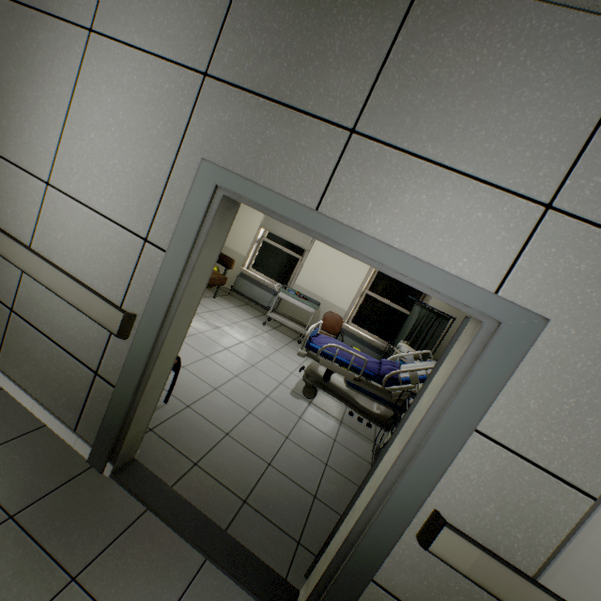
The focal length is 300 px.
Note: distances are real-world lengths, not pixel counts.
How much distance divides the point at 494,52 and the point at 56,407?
10.9 ft

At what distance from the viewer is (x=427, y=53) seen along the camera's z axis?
1.35m

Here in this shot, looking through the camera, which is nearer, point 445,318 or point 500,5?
point 500,5

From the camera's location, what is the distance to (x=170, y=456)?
245cm

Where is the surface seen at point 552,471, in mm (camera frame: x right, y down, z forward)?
(1109, 754, 1321)

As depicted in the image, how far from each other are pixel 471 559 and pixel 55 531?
218cm

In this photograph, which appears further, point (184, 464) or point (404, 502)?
point (184, 464)

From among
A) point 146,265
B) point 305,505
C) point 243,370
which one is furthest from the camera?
point 243,370

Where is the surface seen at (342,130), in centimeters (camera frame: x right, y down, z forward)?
(21, -83, 148)

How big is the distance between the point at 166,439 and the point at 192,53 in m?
2.78

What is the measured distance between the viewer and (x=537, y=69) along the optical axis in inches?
48.7

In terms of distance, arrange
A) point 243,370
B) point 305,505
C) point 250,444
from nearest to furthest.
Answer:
point 305,505 → point 250,444 → point 243,370

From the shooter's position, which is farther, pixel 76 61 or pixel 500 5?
pixel 76 61

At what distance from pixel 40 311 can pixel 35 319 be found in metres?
0.09

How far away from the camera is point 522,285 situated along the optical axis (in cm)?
130

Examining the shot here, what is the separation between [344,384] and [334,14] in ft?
13.2

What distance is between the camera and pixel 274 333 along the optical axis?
20.4 feet

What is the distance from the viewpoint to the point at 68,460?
206 cm

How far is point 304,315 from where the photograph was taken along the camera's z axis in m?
6.84

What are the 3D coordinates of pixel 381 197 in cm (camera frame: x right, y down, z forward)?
(39, -50, 145)

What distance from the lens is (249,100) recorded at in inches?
63.3

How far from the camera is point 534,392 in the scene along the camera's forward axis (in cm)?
132

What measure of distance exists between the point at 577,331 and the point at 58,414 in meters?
3.16
